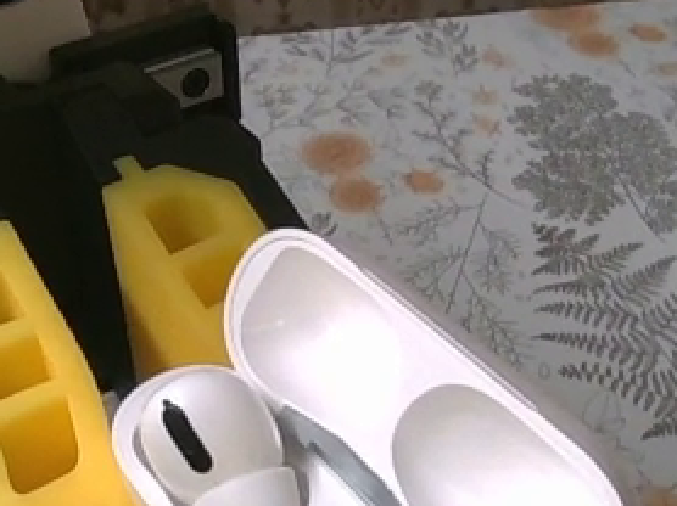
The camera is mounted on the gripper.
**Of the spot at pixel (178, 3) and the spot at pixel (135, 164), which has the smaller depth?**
spot at pixel (135, 164)

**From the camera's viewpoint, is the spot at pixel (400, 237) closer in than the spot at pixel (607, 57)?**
Yes.

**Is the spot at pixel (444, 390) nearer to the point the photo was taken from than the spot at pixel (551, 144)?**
Yes.

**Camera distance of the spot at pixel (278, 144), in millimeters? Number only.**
563

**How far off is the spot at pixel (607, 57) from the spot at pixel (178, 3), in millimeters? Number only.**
306

